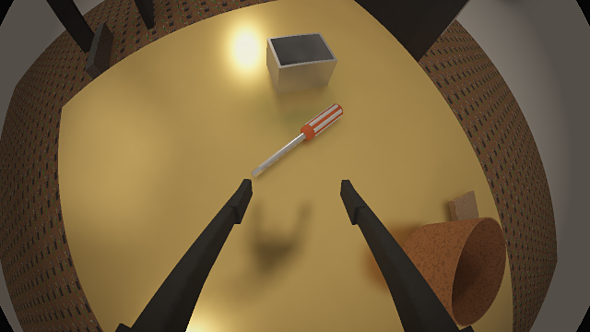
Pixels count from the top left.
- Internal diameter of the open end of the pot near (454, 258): 11 centimeters
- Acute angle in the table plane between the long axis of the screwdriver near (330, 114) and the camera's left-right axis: 41 degrees
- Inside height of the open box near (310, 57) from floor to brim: 5 centimeters
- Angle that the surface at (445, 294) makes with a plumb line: 1 degree
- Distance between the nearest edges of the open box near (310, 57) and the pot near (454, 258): 23 centimeters
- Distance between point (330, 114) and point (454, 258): 20 centimeters
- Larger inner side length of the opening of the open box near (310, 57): 7 centimeters
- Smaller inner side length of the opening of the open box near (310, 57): 5 centimeters
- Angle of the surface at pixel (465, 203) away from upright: 90 degrees
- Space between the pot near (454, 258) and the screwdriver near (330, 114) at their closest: 17 centimeters
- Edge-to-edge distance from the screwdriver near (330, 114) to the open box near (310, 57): 4 centimeters
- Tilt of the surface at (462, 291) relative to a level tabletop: 89 degrees
